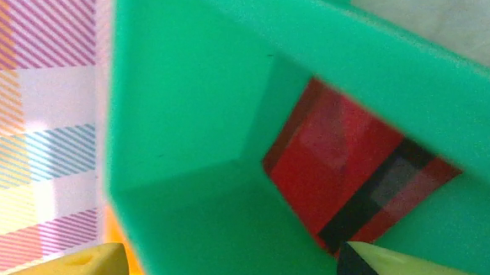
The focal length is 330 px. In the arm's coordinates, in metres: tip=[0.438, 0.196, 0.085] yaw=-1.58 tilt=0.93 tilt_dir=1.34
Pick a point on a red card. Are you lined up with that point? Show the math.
Red card: pixel (341, 176)
Going straight down, the gripper lands at: (358, 196)
Offset right in the image: about -0.008 m
Offset up in the image: about 0.007 m
Image right, in the arm's axes = (cos(yaw), sin(yaw)) = (cos(-1.58), sin(-1.58)) = (-0.009, -1.000)
Image up, in the arm's axes = (-sin(yaw), cos(yaw)) = (1.000, -0.009)
Move = offset right * image right + offset up * image up = -0.008 * (-0.009, -1.000) + 0.007 * (1.000, -0.009) = (0.007, 0.008) m
Goal = tip + move = (0.438, 0.196) + (0.007, 0.008) = (0.445, 0.204) m
Distance to move = sqrt(0.007^2 + 0.008^2) = 0.011 m
Lined up (within 0.02 m)? 0.011 < 0.02, so yes
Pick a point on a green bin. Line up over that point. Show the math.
Green bin: pixel (190, 100)
Going straight down, the gripper lands at: (358, 196)
Offset right in the image: about -0.056 m
Offset up in the image: about 0.035 m
Image right, in the arm's axes = (cos(yaw), sin(yaw)) = (cos(-1.58), sin(-1.58)) = (-0.009, -1.000)
Image up, in the arm's axes = (-sin(yaw), cos(yaw)) = (1.000, -0.009)
Move = offset right * image right + offset up * image up = -0.056 * (-0.009, -1.000) + 0.035 * (1.000, -0.009) = (0.036, 0.056) m
Goal = tip + move = (0.438, 0.196) + (0.036, 0.056) = (0.474, 0.252) m
Distance to move = sqrt(0.036^2 + 0.056^2) = 0.067 m
Lined up before the move (within 0.02 m)? 0.067 >= 0.02, so no
